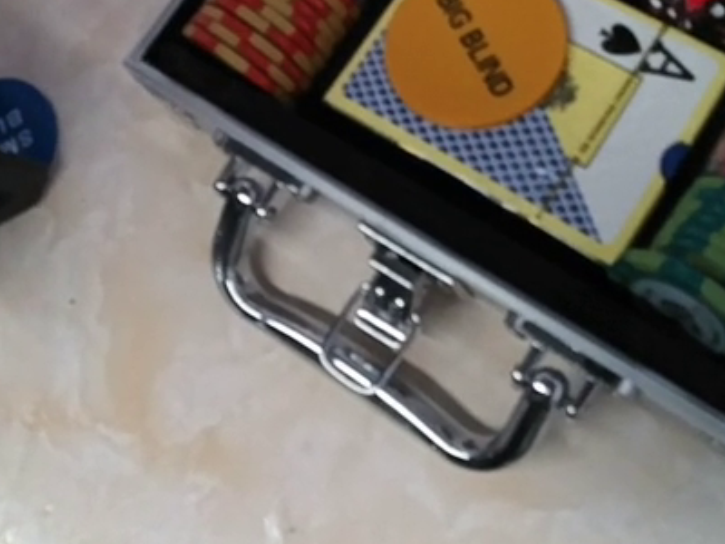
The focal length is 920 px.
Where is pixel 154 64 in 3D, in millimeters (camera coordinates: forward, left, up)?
(257, 59, 60)

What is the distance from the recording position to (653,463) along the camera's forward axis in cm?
23.3

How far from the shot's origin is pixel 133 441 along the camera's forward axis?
264mm

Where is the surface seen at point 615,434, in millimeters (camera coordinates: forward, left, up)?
(236, -66, -42)

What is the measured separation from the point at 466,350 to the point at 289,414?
0.172 ft

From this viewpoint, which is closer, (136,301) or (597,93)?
(597,93)

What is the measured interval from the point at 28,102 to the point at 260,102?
0.106 meters

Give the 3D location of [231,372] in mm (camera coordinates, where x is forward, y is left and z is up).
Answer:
(263, 38, -29)

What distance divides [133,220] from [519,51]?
0.128m

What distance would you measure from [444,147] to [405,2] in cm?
4.3

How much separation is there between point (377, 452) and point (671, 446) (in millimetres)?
77

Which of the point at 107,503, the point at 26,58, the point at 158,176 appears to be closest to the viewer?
the point at 107,503

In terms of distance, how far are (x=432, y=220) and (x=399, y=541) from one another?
0.280 feet

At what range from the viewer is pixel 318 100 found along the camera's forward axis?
252 mm

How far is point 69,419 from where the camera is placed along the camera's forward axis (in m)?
0.270

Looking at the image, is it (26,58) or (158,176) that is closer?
(158,176)

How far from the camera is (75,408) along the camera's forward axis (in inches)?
10.66

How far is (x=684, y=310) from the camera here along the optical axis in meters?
0.204

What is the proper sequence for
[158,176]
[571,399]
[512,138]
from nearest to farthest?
[571,399] → [512,138] → [158,176]

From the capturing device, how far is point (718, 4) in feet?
0.770

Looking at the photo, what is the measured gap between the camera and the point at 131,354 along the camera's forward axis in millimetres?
271

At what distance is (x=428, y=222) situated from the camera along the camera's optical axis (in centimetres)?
22.7

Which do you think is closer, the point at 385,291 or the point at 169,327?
the point at 385,291
